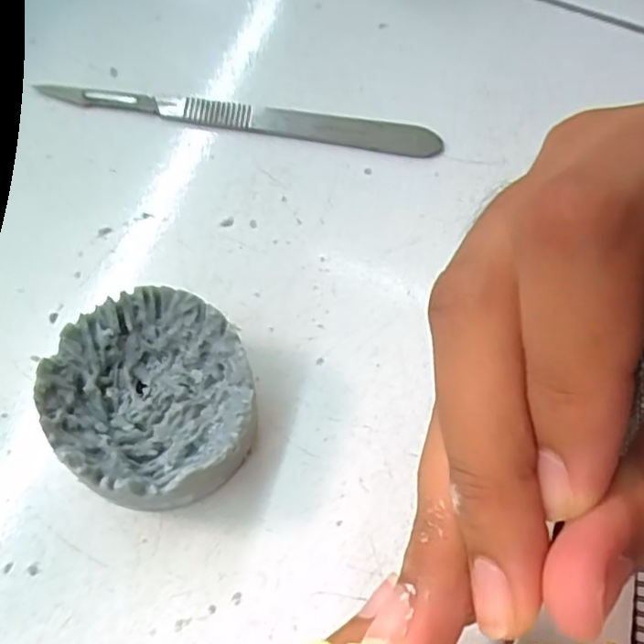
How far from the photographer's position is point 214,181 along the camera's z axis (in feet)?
0.676

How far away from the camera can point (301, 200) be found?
20.8 centimetres

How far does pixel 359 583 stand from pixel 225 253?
0.104 metres

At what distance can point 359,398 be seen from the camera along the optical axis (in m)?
0.182

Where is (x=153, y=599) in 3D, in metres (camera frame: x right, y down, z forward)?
(-0.042, 0.068, 0.153)

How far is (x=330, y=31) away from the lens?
33.3cm

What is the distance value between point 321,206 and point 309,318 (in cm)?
4.2

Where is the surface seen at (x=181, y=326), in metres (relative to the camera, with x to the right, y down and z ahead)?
(-0.037, 0.001, 0.163)

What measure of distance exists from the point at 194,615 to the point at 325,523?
0.039m

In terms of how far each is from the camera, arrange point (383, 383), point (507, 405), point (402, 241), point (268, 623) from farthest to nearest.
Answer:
point (402, 241), point (383, 383), point (268, 623), point (507, 405)

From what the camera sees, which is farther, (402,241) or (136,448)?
(402,241)

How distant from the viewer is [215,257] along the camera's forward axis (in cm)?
19.6

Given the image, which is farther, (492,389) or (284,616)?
(284,616)

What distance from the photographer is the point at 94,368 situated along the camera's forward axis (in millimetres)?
159

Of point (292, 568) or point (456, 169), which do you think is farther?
point (456, 169)

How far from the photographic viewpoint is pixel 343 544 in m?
0.165

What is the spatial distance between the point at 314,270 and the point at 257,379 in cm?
4.1

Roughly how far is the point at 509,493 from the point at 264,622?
0.300 ft

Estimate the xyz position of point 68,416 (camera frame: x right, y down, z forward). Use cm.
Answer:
(-6.1, 2.3, 15.0)

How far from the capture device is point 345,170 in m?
0.216

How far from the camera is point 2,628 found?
5.77 inches

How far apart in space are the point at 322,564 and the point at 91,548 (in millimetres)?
59

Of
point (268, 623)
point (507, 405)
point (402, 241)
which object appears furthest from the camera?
point (402, 241)
